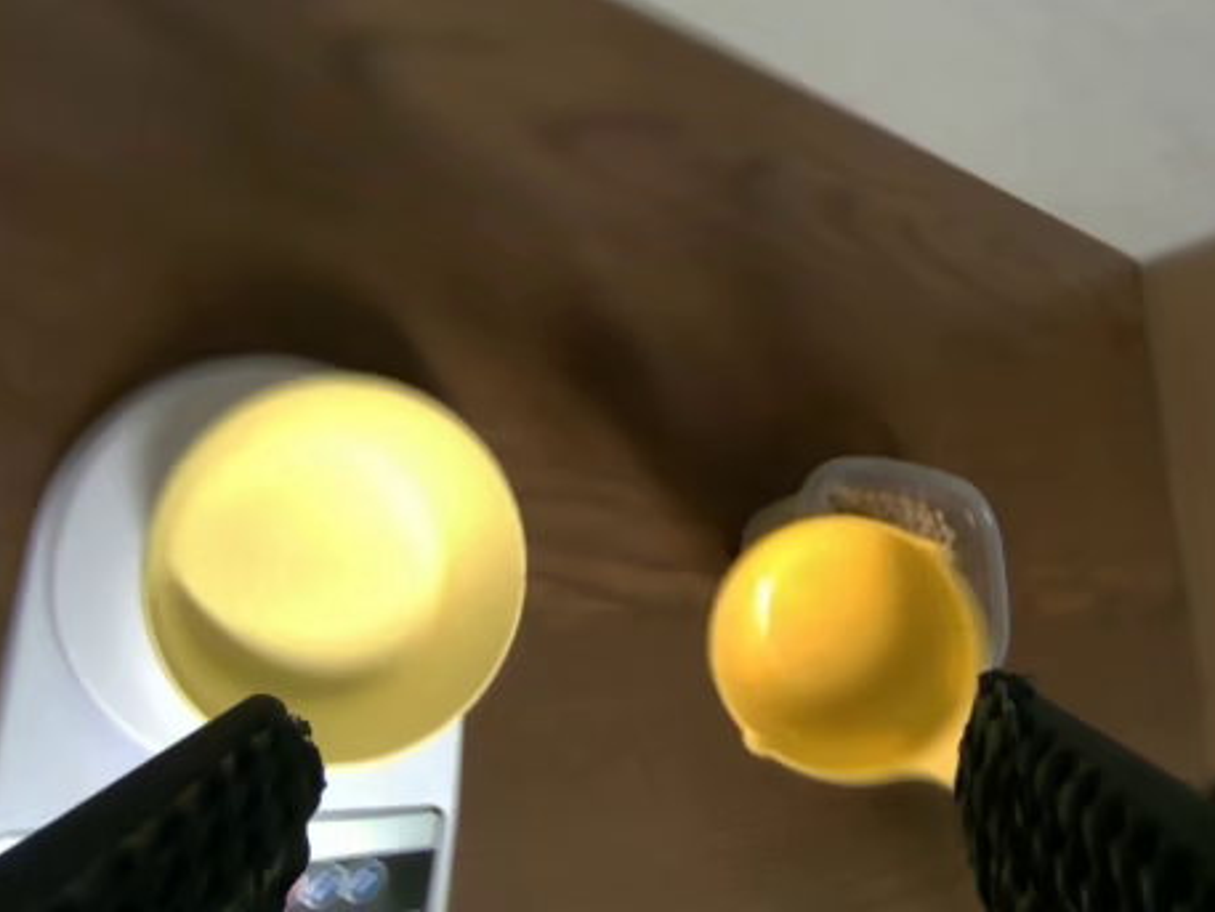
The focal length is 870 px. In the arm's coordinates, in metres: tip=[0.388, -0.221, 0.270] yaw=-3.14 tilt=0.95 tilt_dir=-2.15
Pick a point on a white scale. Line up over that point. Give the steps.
White scale: at (91, 711)
Spot straight below the gripper: (167, 701)
Offset right in the picture ≈ -0.025 m
Offset up in the picture ≈ -0.003 m
Picture right, in the arm's axes = (cos(yaw), sin(yaw)) = (cos(-3.14), sin(-3.14)) = (-1.000, -0.002)
Picture up, in the arm's axes = (-sin(yaw), cos(yaw)) = (0.002, -1.000)
Move = offset right × picture right + offset up × picture up = -0.025 × (-1.000, -0.002) + (-0.003) × (0.002, -1.000) = (0.025, 0.003) m
Target = tip + move = (0.388, -0.221) + (0.025, 0.003) = (0.413, -0.218) m
Distance to move = √(0.025² + 0.003²) = 0.025 m
Lined up to begin with (within 0.02 m)? 0.025 ≥ 0.02, so no
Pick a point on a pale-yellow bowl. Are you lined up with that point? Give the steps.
Pale-yellow bowl: at (333, 583)
Spot straight below the gripper: (167, 701)
Offset right in the picture ≈ 0.039 m
Offset up in the picture ≈ 0.041 m
Picture right, in the arm's axes = (cos(yaw), sin(yaw)) = (cos(-3.14), sin(-3.14)) = (-1.000, -0.002)
Picture up, in the arm's axes = (-sin(yaw), cos(yaw)) = (0.002, -1.000)
Move = offset right × picture right + offset up × picture up = 0.039 × (-1.000, -0.002) + 0.041 × (0.002, -1.000) = (-0.039, -0.041) m
Target = tip + move = (0.388, -0.221) + (-0.039, -0.041) = (0.349, -0.262) m
Distance to move = √((-0.039)² + (-0.041)²) = 0.057 m
Lined up (within 0.02 m)? 0.057 ≥ 0.02, so no
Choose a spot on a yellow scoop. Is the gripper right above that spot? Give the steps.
Yellow scoop: at (849, 644)
Spot straight below the gripper: (167, 701)
Offset right in the picture ≈ 0.122 m
Offset up in the picture ≈ 0.018 m
Picture right, in the arm's axes = (cos(yaw), sin(yaw)) = (cos(-3.14), sin(-3.14)) = (-1.000, -0.002)
Picture up, in the arm's axes = (-sin(yaw), cos(yaw)) = (0.002, -1.000)
Move = offset right × picture right + offset up × picture up = 0.122 × (-1.000, -0.002) + 0.018 × (0.002, -1.000) = (-0.122, -0.018) m
Target = tip + move = (0.388, -0.221) + (-0.122, -0.018) = (0.266, -0.239) m
Distance to move = √((-0.122)² + (-0.018)²) = 0.123 m
Lined up (within 0.02 m)? 0.123 ≥ 0.02, so no
